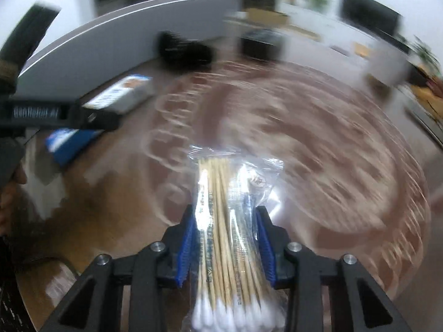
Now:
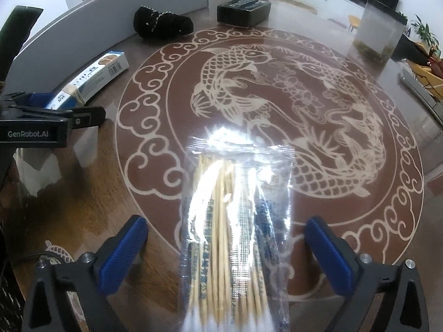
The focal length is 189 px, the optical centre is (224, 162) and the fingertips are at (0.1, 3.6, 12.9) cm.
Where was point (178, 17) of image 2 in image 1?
[204, 48]
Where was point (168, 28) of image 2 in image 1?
[192, 57]
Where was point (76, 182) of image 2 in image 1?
[93, 202]
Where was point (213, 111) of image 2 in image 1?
[240, 146]
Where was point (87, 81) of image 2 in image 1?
[111, 103]
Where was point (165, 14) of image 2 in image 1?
[190, 43]
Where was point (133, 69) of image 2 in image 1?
[158, 96]
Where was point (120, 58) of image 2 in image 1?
[145, 84]
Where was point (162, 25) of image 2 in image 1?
[188, 54]
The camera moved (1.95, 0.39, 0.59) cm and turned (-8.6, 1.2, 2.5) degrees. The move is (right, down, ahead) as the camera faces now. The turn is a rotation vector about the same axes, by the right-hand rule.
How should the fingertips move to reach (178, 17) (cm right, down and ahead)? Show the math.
Same point in image 1: (204, 48)
Lens distortion: too large to triangulate
Depth by eye ≈ 20.3 cm
Right of the camera ≈ -6.5 cm
Down from the camera ≈ -20.6 cm
From the fingertips = (right, down, depth) - fingertips = (-6.5, -20.6, 20.3) - (0.1, 3.6, 12.9) = (-6.6, -24.2, 7.4) cm
Between the fingers? no
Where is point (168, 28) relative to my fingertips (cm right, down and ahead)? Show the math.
Same point in image 1: (192, 57)
Lens distortion: too large to triangulate
Depth by eye ≈ 20.8 cm
Right of the camera ≈ -7.8 cm
Down from the camera ≈ -18.9 cm
From the fingertips = (right, down, depth) - fingertips = (-7.8, -18.9, 20.8) - (0.1, 3.6, 12.9) = (-7.9, -22.5, 7.9) cm
Between the fingers? no
